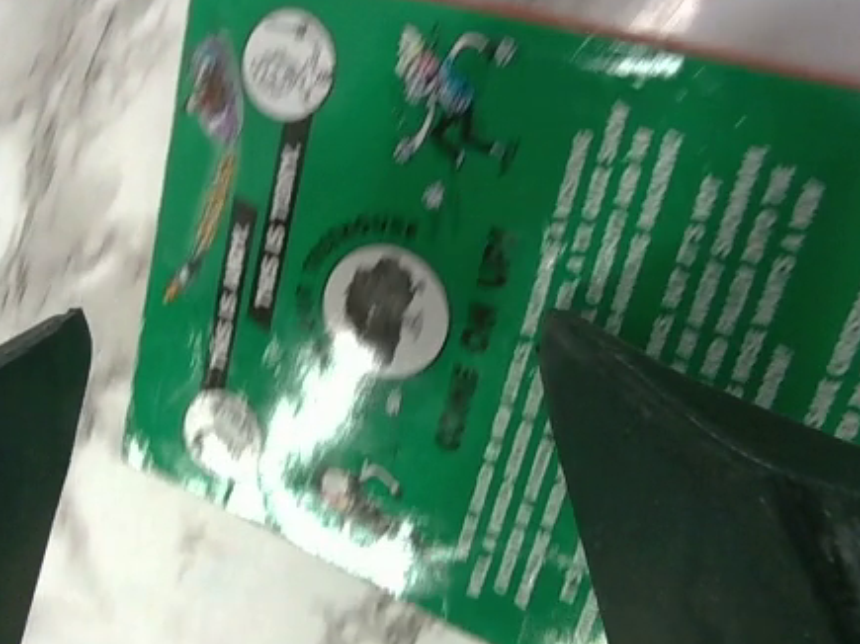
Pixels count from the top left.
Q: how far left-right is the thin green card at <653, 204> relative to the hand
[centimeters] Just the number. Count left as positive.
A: -6.1
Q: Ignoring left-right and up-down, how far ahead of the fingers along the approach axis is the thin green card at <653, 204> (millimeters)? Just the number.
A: 10
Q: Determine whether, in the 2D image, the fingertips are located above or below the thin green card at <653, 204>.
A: below
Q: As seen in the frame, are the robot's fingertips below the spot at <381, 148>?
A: yes
